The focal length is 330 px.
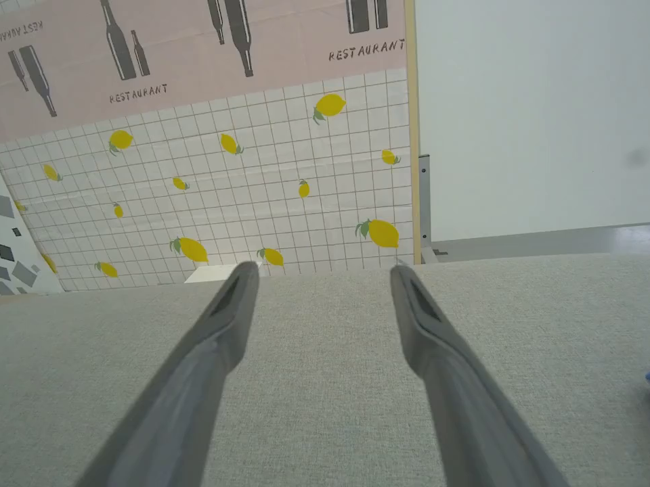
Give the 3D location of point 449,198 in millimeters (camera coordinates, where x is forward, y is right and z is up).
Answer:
(1054, 387, 140)

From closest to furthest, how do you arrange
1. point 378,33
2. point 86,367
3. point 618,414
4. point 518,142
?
1. point 618,414
2. point 86,367
3. point 378,33
4. point 518,142

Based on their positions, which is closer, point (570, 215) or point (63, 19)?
point (63, 19)

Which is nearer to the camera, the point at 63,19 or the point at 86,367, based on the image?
the point at 86,367

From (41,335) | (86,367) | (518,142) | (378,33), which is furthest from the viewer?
(518,142)

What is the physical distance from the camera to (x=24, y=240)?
1.08 m

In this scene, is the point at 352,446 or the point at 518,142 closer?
the point at 352,446

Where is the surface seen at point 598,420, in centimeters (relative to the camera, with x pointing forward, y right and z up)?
(21.7, 17.8, -11.5)

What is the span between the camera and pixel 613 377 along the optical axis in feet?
0.80

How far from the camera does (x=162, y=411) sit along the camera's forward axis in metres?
0.06

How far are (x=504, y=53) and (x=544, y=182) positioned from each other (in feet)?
1.27

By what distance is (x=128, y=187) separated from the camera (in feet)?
3.14

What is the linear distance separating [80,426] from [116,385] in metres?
0.04

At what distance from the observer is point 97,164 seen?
936 millimetres

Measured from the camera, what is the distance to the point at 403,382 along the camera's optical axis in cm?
26.4

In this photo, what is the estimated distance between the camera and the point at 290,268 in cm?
100.9

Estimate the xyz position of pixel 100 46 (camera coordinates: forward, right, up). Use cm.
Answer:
(80.2, -56.4, 49.8)

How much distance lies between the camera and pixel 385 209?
35.48 inches

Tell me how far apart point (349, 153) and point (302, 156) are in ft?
0.39

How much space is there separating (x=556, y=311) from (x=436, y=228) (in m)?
0.80

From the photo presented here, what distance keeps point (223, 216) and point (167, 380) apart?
0.94 m

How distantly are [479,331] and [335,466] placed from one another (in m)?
0.17

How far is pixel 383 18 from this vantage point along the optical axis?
729mm
